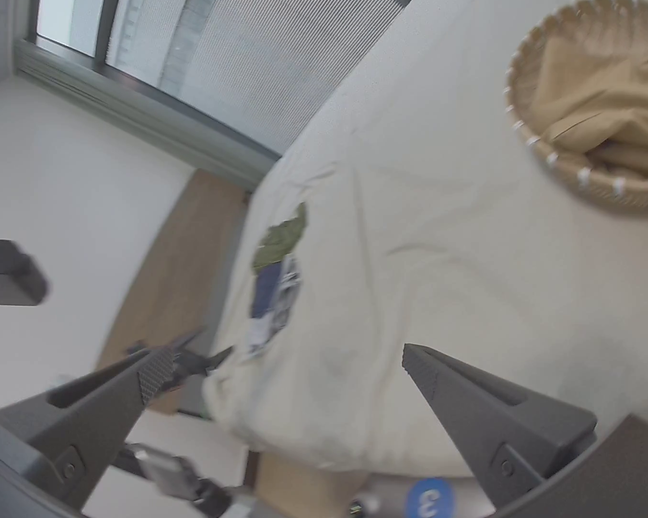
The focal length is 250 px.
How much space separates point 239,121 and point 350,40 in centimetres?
97.9

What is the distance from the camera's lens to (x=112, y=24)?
836 mm

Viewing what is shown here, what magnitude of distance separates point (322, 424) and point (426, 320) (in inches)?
10.34

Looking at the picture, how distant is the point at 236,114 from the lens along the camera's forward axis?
1557mm

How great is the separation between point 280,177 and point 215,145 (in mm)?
613

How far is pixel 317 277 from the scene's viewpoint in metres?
0.618

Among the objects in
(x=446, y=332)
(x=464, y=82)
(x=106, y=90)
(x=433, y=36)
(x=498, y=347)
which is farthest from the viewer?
(x=106, y=90)

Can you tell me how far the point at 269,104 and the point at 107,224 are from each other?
4.361ft

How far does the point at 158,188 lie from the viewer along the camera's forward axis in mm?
1348

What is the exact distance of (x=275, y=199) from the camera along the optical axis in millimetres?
1201

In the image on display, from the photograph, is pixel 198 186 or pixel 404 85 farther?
pixel 198 186

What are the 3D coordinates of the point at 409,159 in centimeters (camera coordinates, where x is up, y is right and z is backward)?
(19.8, 18.0, -47.9)

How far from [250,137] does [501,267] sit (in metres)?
1.900

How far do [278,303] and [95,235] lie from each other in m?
1.158

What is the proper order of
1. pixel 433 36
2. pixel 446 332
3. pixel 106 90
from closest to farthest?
pixel 446 332
pixel 433 36
pixel 106 90

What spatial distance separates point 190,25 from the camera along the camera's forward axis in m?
0.988

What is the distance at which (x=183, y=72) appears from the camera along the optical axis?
1.245 metres

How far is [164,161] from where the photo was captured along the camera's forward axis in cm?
145.9

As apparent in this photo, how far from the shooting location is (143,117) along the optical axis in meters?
1.254

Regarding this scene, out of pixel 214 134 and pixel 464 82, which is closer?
pixel 464 82

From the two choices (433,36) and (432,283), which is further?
(433,36)

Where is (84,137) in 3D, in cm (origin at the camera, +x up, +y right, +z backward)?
(79.8, -165.0, -108.8)

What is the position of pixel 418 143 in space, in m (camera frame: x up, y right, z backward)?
(0.230, 0.202, -0.470)
